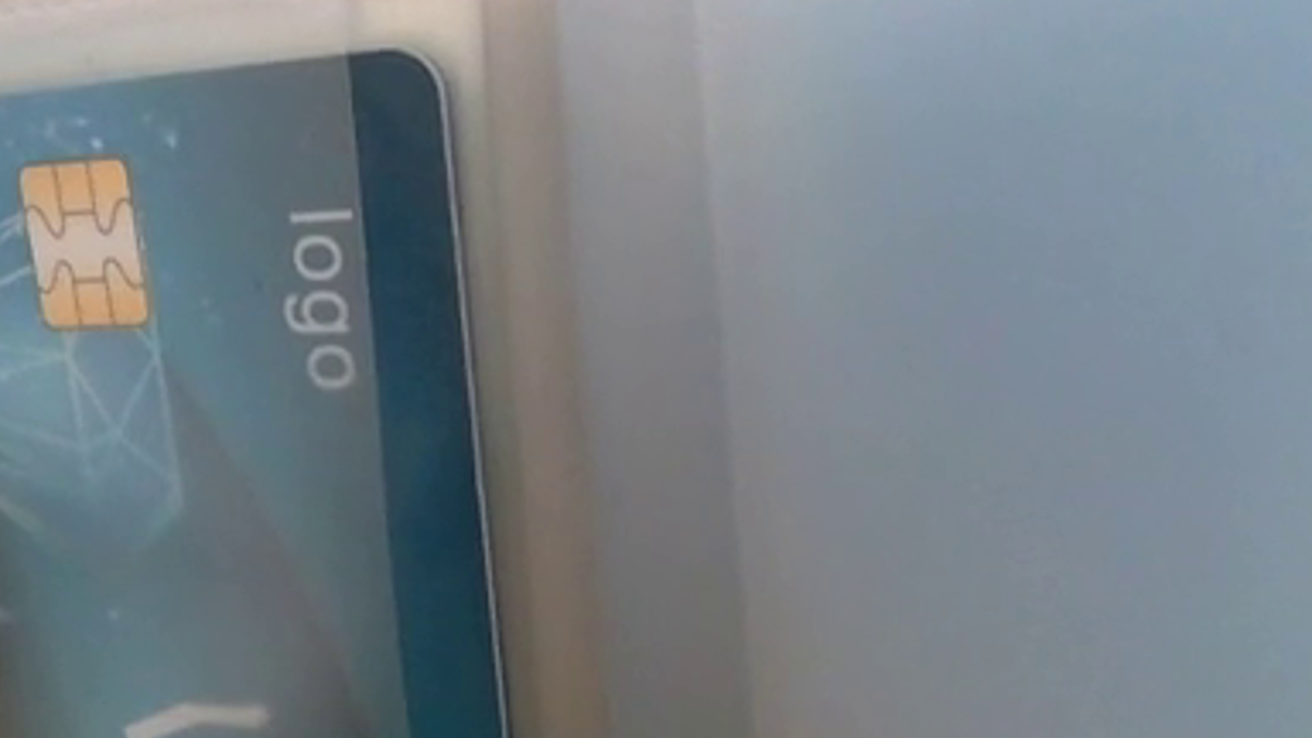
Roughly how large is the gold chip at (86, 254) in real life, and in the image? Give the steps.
Actual size ≈ 1.1 cm
Opposite edges: (73, 162), (96, 325)
Apparent size = √((96 − 73)² + (325 − 162)²) = 165 px
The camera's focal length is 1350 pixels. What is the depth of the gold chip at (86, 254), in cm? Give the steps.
Distance from the camera = focal length × actual size ÷ apparent size = 1350 × 1.1 ÷ 165 = 9.0 cm
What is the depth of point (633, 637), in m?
0.088
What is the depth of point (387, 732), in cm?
9.3
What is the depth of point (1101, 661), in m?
0.079
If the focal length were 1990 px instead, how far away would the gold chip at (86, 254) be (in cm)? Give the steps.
Distance from the camera = focal length × actual size ÷ apparent size = 1990 × 1.1 ÷ 165 = 13.3 cm
